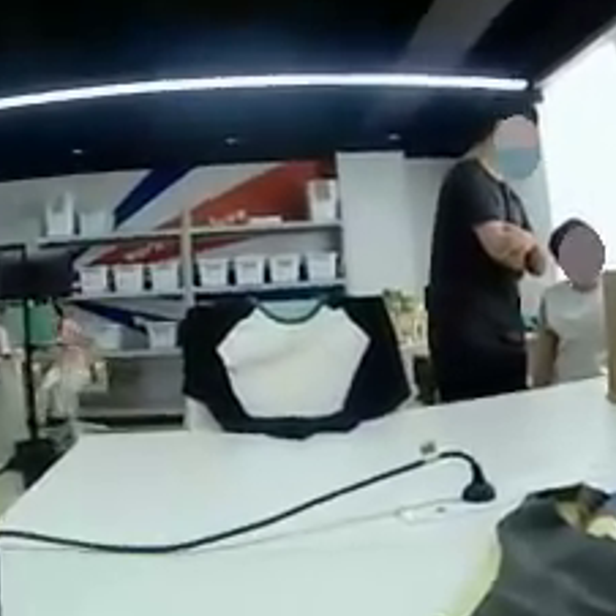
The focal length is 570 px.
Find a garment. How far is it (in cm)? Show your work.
Pixel: (325, 372)
Opposite edges: (184, 371), (402, 366)
Apparent span = sqrt((402 - 184)^2 + (371 - 366)^2) = 218 px
Real span ≈ 46.2 cm
Depth = focal length * real span / apparent span = 570 * 46.2 / 218 = 120.8 cm
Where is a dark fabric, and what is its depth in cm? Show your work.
Pixel: (475, 290)
Opposite edges: (472, 353), (485, 169)
Apparent span = sqrt((485 - 472)^2 + (353 - 169)^2) = 184 px
Real span ≈ 58.7 cm
Depth = focal length * real span / apparent span = 570 * 58.7 / 184 = 181.8 cm
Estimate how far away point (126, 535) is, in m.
0.516
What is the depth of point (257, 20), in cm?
340.1
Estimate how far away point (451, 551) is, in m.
0.443
